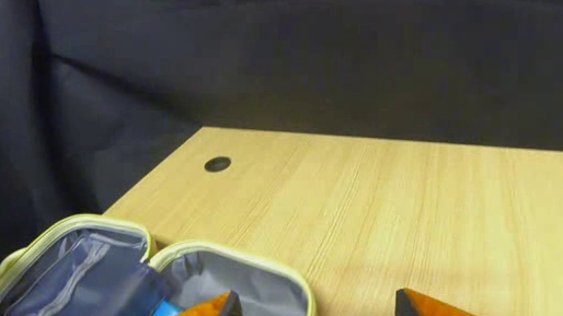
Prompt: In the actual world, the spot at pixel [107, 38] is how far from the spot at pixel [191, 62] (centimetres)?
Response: 24.6 cm

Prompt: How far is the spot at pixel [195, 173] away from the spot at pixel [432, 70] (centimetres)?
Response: 47.3 cm

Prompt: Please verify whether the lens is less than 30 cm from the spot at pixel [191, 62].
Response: Nope

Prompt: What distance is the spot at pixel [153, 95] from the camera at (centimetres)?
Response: 77.8 cm

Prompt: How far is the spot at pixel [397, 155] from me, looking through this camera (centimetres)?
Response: 59.0 cm

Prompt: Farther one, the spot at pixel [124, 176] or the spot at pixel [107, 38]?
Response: The spot at pixel [124, 176]

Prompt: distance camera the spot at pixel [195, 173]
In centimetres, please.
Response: 66.9 cm

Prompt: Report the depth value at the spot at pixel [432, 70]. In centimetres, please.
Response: 48.9 cm

